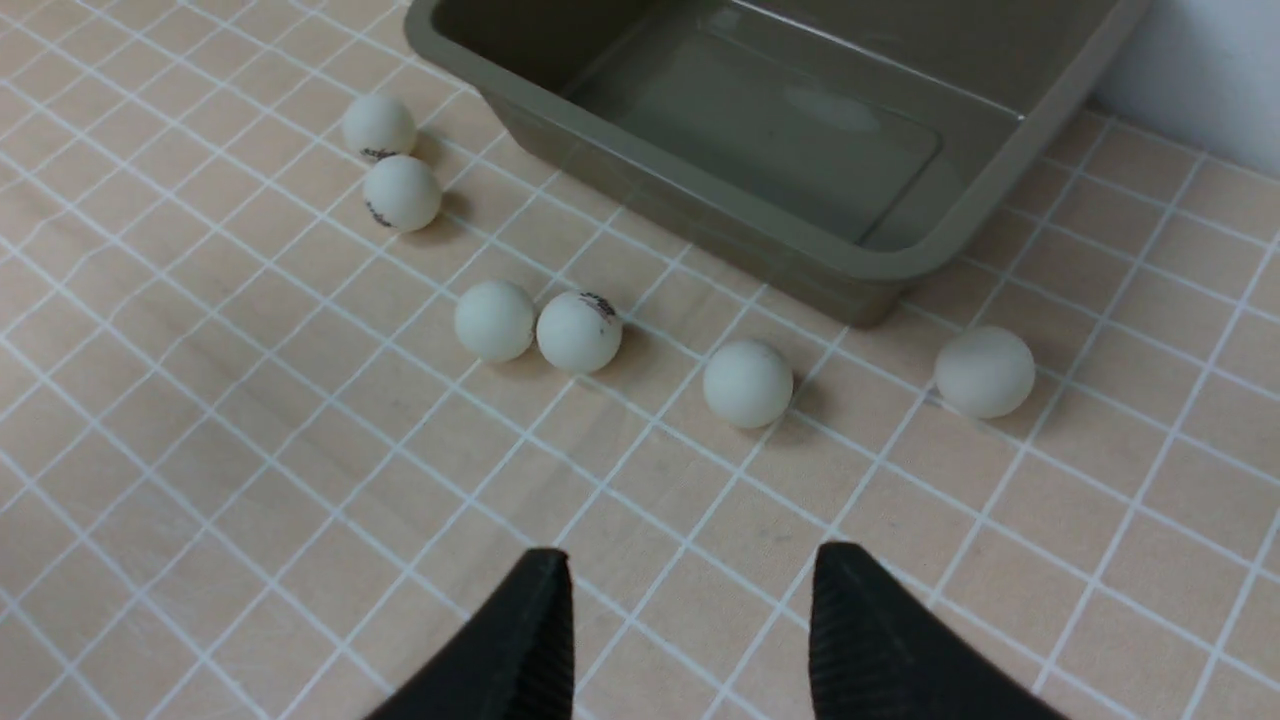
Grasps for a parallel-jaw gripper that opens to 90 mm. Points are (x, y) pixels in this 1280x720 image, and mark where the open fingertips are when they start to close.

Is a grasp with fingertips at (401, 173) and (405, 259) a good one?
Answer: Yes

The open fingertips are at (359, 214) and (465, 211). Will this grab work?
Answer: Yes

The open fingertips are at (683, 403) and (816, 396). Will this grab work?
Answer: Yes

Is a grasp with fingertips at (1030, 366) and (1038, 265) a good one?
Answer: No

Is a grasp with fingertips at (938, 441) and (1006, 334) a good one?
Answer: Yes

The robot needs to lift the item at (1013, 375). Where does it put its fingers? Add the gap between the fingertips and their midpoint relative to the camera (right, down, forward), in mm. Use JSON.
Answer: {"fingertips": [[893, 418], [1056, 357]], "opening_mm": 80, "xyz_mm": [141, 5, 406]}

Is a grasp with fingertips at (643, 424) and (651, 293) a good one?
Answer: No

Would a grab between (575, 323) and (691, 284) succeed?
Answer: No

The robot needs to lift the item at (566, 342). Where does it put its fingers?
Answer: [[526, 373], [646, 332]]

